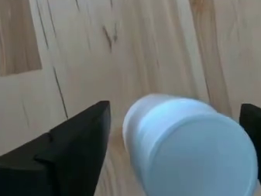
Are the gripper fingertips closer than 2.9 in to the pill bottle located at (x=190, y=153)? Yes.
